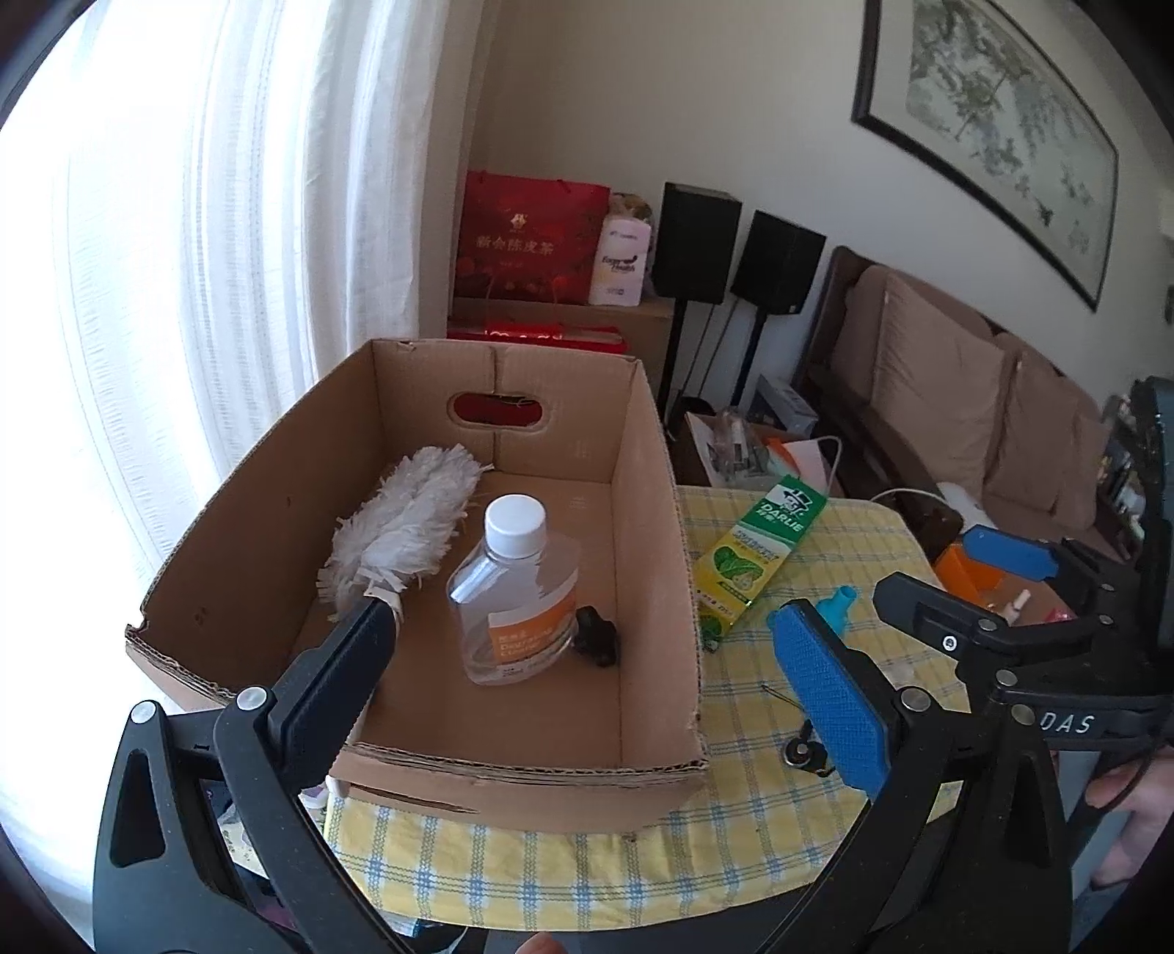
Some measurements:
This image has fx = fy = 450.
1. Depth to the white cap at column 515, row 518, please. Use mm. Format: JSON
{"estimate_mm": 211}
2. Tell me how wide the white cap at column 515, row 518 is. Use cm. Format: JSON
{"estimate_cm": 2.8}
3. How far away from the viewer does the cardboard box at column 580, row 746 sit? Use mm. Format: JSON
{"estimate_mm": 249}
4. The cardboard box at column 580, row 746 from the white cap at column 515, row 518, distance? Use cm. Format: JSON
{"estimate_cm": 16.0}
